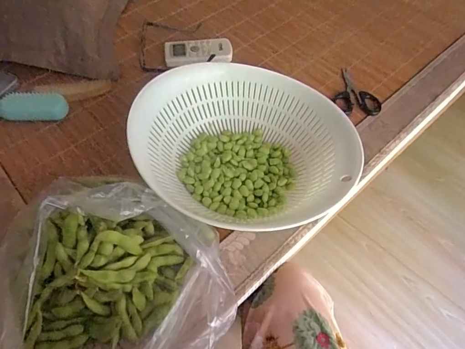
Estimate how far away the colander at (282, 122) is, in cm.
46.3
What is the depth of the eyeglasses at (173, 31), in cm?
65.9
